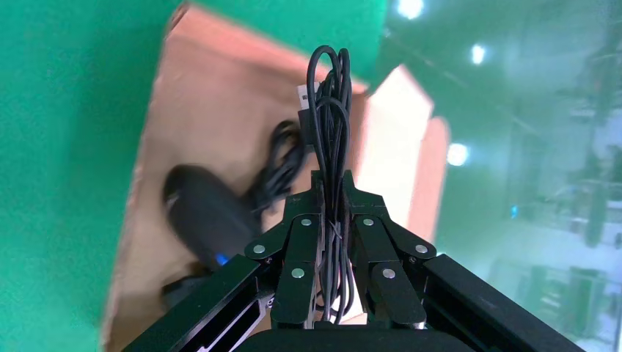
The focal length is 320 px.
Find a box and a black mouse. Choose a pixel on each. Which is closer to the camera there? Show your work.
Box: pixel (229, 77), depth ≈ 27.9 cm
Black mouse: pixel (216, 226), depth ≈ 25.2 cm
Compare the depths: 25.2 < 27.9
Closer: black mouse
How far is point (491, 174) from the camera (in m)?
0.588
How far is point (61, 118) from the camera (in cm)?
21.7
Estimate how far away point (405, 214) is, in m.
0.439
